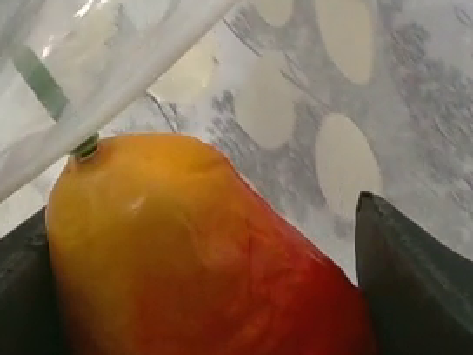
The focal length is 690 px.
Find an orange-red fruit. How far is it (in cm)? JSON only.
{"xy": [223, 345], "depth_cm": 9.8}
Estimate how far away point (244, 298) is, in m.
0.100
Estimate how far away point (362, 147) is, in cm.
22.0
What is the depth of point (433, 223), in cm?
21.5
